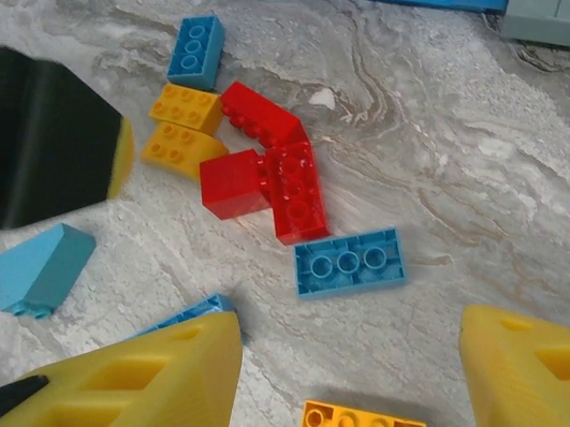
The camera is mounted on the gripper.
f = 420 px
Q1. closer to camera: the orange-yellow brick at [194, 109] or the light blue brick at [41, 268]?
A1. The light blue brick.

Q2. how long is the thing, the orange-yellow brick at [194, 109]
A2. 5.2 centimeters.

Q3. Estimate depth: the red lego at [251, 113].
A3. 29.2 centimeters.

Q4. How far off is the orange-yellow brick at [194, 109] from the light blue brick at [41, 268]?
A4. 14.3 centimeters.

